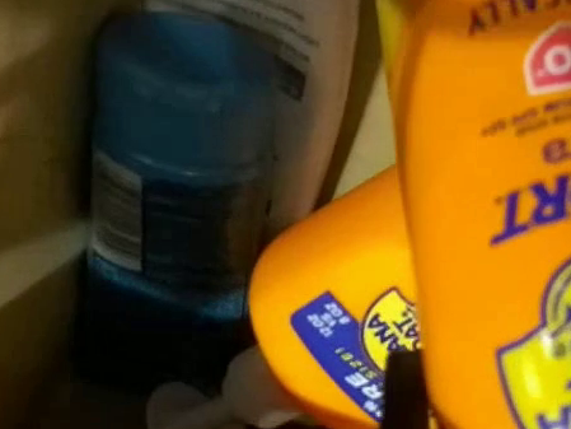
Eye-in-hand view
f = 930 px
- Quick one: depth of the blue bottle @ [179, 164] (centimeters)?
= 24.2
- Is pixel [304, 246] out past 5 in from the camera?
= yes
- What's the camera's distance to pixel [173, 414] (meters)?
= 0.302
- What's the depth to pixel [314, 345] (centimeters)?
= 25.3
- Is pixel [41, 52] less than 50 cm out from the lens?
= yes
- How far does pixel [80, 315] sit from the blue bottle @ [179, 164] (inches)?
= 3.7
